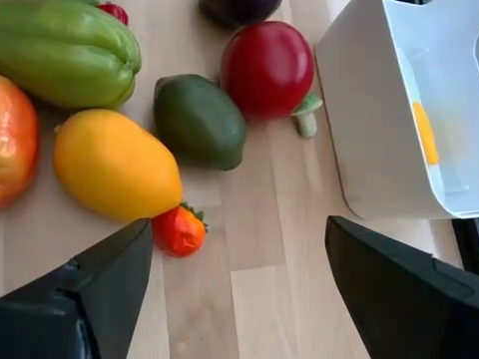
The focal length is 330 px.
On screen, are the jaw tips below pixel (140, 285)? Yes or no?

No.

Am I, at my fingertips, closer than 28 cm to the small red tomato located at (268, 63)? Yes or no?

Yes

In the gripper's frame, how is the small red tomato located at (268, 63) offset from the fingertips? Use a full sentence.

It's 3.2 cm to the right, 5.2 cm up and 13.8 cm forward.

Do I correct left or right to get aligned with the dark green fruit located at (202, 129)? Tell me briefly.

Left!

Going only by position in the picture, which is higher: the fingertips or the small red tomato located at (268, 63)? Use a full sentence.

In the picture, the small red tomato located at (268, 63) appears higher than the fingertips.

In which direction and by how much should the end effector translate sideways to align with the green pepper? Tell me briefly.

About 8.6 cm to the left.

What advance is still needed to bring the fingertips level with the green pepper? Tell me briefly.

About 7.7 cm.

